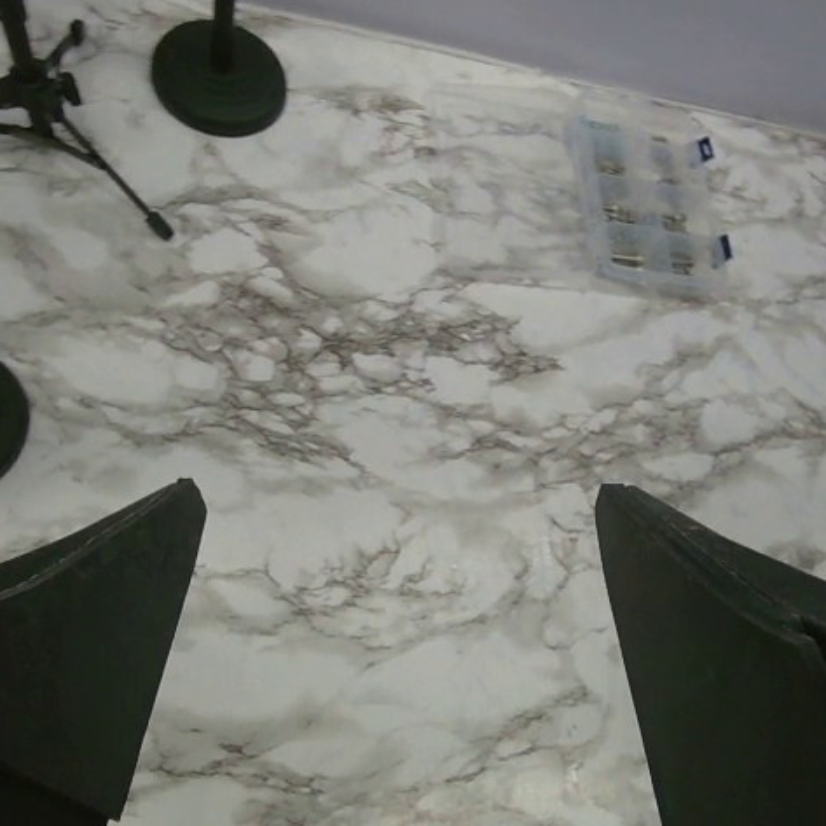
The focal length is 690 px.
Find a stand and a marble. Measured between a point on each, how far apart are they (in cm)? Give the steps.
Stand: at (220, 82), depth ≈ 55.6 cm
Marble: at (399, 432), depth ≈ 52.7 cm
Offset across the image ≈ 32.1 cm
Depth offset = 55.6 - 52.7 = 2.9 cm
Straight-line distance = √(offset across the image² + depth offset²) = √(32.1² + 2.9²) = 32.2 cm
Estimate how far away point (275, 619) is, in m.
0.457
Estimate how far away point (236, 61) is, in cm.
56.6
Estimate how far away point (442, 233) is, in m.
0.598
